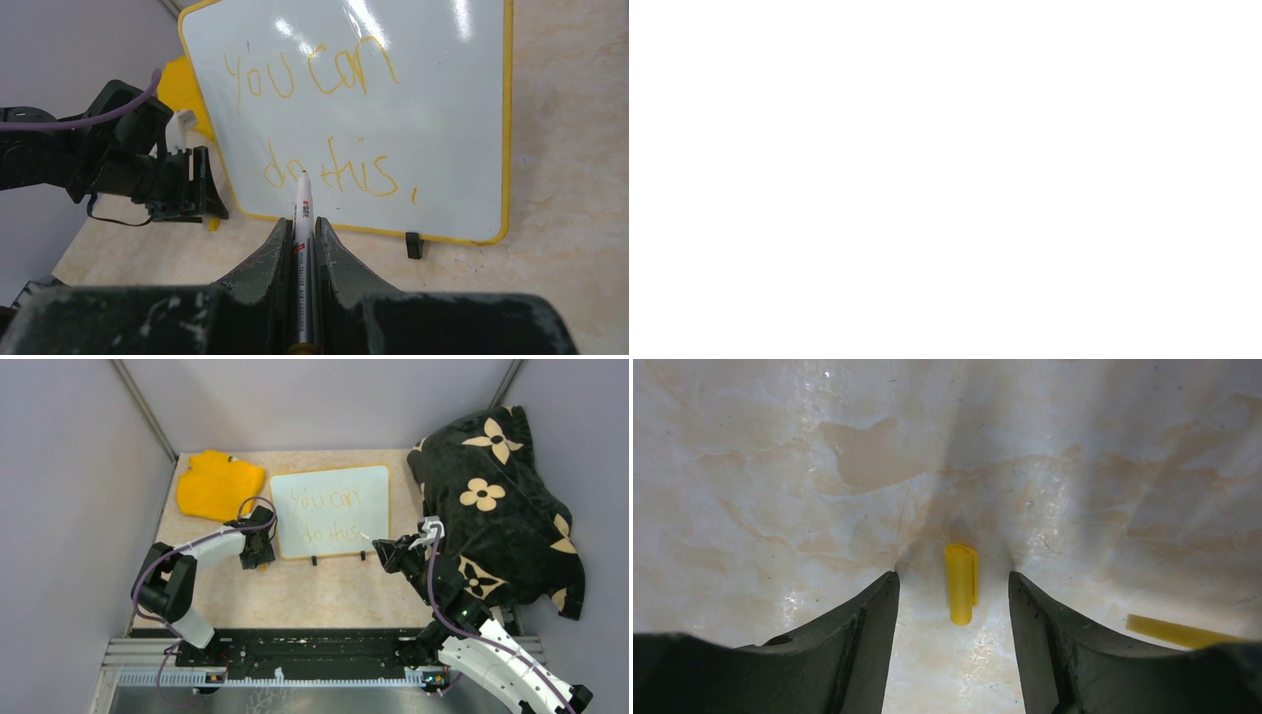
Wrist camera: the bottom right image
width across the small yellow marker cap @ (x=962, y=583):
0.6 inches
